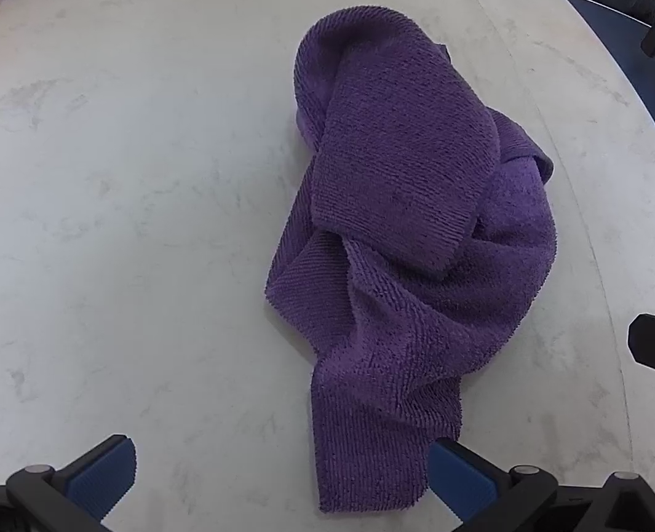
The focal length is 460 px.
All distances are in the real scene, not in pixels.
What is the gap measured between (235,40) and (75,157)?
0.532 ft

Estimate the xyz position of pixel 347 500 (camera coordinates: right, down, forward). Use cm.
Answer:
(1.0, 9.9, 17.7)

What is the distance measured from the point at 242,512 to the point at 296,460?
1.38 inches

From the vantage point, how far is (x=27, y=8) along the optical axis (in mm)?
391

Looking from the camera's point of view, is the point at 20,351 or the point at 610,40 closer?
the point at 20,351

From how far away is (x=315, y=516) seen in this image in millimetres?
183

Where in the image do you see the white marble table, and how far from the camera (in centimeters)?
(87, 221), 24.9 centimeters

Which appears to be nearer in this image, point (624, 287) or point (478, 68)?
point (624, 287)

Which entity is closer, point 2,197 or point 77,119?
point 2,197

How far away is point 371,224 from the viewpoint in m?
0.204

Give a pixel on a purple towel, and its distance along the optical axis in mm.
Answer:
[408,232], 200 mm

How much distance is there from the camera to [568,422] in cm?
21.2

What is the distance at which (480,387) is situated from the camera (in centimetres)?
21.9

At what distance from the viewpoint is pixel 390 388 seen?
175mm

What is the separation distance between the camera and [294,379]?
21.4cm

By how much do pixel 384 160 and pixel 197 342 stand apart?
0.412 ft

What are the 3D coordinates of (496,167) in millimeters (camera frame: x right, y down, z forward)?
(83, -50, 213)

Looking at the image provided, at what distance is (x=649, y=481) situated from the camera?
0.197 meters

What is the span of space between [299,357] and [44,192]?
0.200 meters
